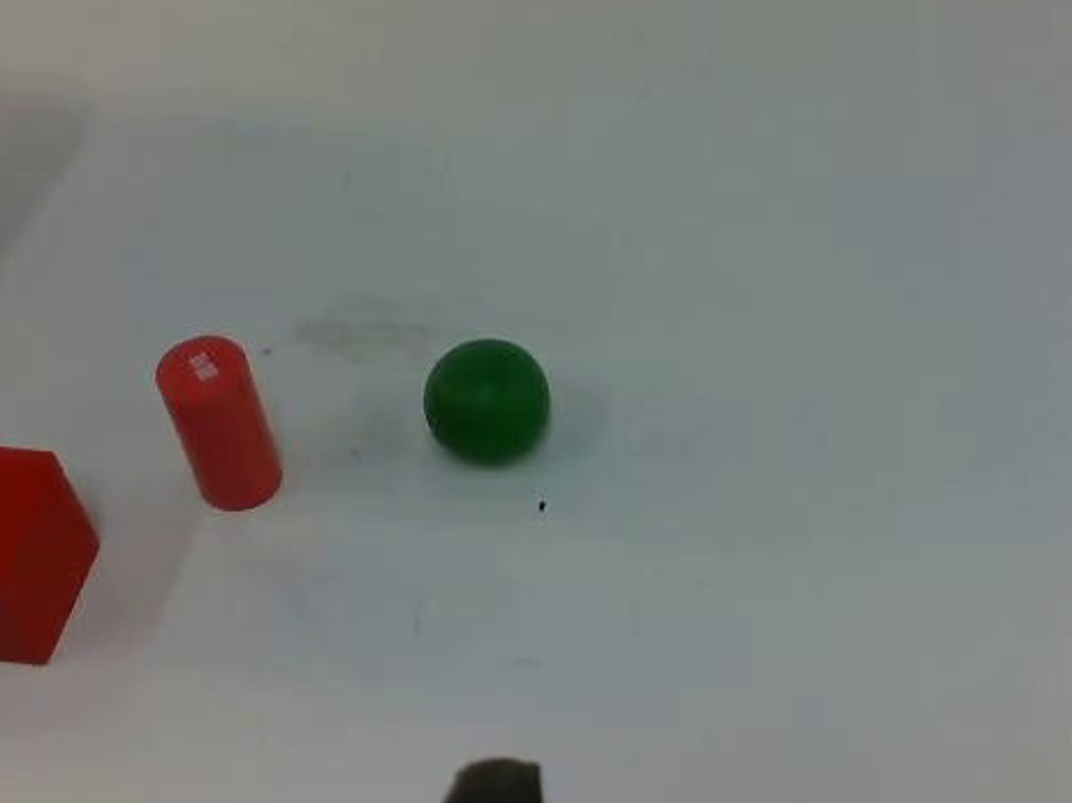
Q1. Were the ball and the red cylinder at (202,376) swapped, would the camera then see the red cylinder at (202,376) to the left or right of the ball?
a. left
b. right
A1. b.

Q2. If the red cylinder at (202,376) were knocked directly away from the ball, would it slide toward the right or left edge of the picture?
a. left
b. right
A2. a.

